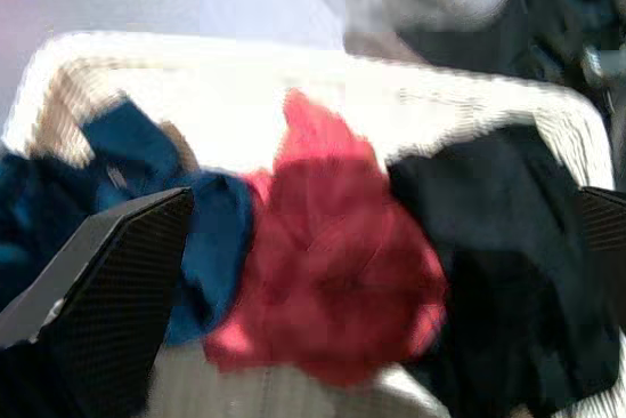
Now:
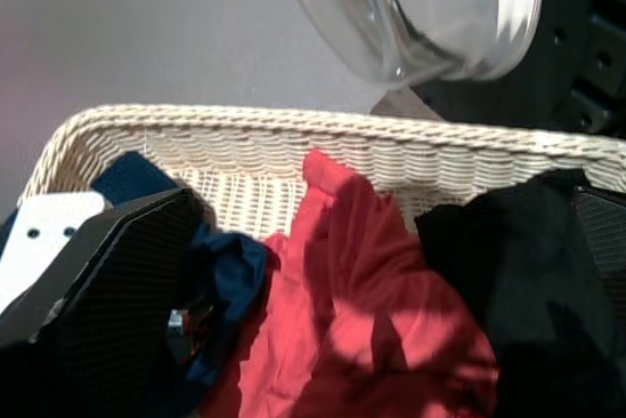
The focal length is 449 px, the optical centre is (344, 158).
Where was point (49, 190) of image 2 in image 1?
[44, 126]
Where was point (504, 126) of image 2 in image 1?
[467, 70]
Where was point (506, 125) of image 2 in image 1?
[469, 69]
